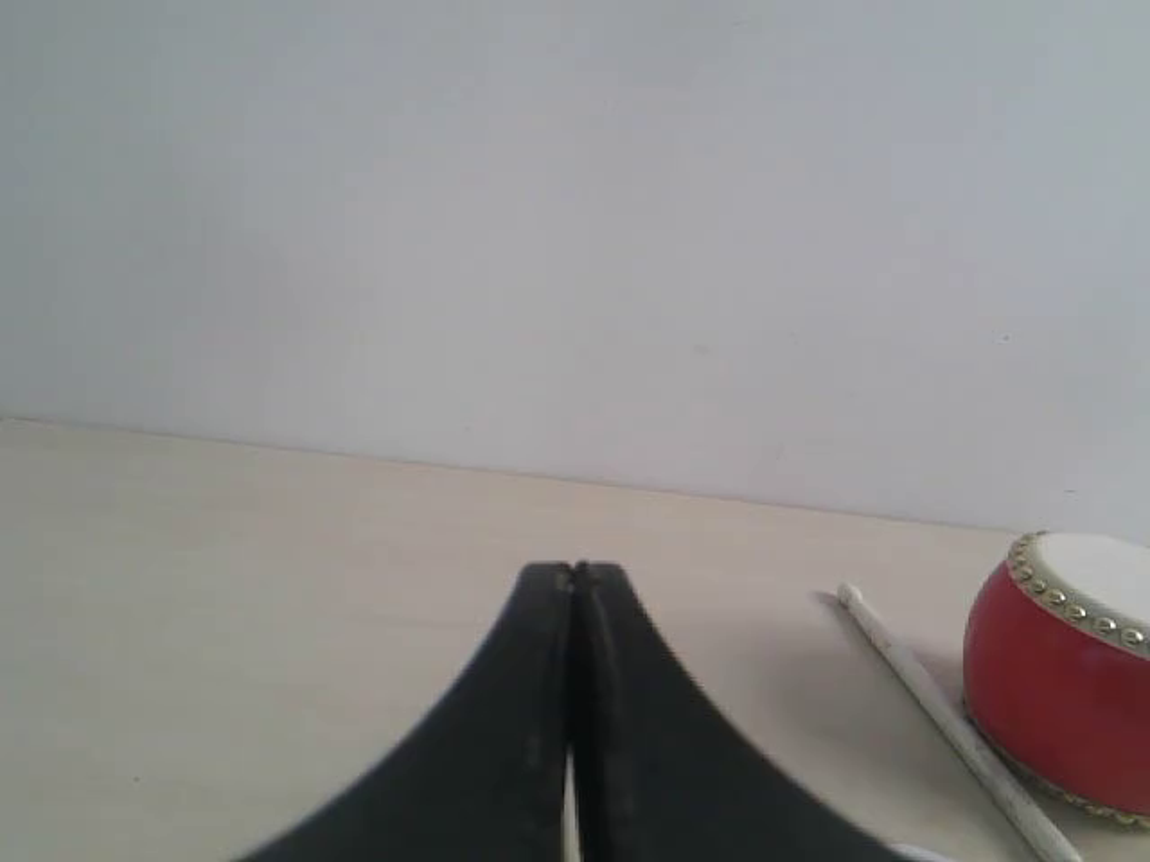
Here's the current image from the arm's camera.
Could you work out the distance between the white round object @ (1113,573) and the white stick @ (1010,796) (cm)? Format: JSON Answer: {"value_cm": 11.7}
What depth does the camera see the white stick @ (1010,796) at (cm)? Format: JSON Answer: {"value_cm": 42.8}
